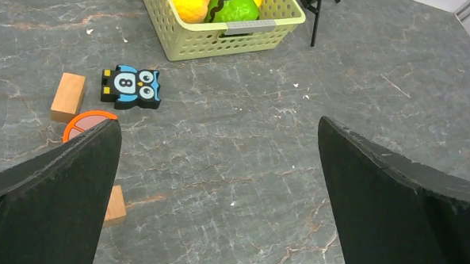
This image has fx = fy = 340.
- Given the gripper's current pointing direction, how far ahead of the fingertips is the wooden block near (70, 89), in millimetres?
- 153 millimetres
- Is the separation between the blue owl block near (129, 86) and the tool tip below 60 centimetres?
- yes
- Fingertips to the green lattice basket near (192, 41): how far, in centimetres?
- 31.0 centimetres
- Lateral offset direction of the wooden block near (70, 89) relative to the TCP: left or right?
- left
